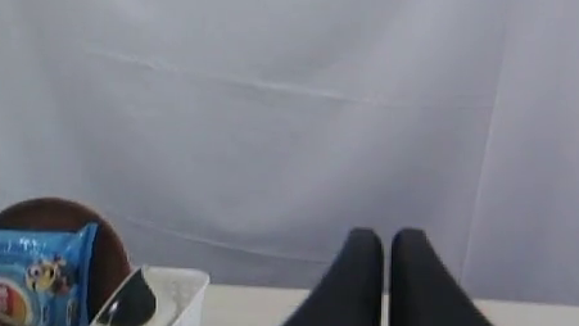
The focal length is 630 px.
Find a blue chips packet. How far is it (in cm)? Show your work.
Position in the image: (30, 275)
Edges: (28, 231), (28, 325)
Size in pixels = 325 - 231 = 94 px
Actual size ~ 7.2 cm
Distance = focal length * actual size / size in pixels = 630 * 7.2 / 94 = 48.3 cm
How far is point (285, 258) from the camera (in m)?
1.046
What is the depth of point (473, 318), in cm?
8.4
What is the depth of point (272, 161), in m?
1.015
